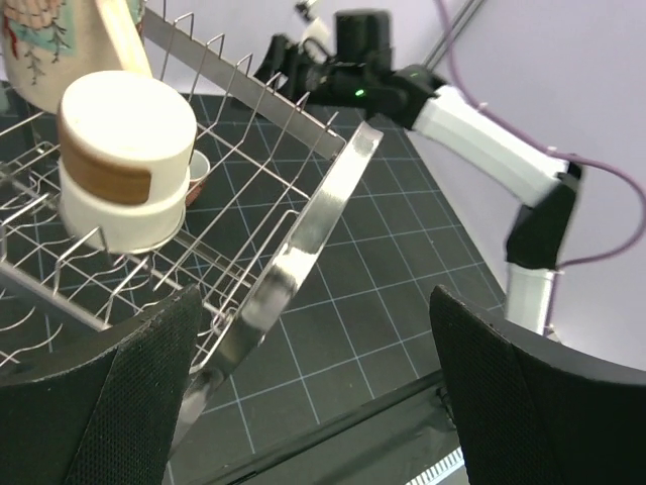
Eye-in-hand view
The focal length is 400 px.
- If I wanted my jaws lined up with the mug at (57, 40), how far would I slide sideways? Report lengths in inches. No need to be exact.
- Left: 6 in
- left or right for the handle at (128, 63)
- Left
- How far forward must the end effector still travel before its fingertips come level with the mug at (57, 40)? Report lengths in inches. No need to be exact.
- 7 in
- How far to go forward till I'm level with the handle at (128, 63)? Report lengths in inches. No need to be exact.
- 6 in
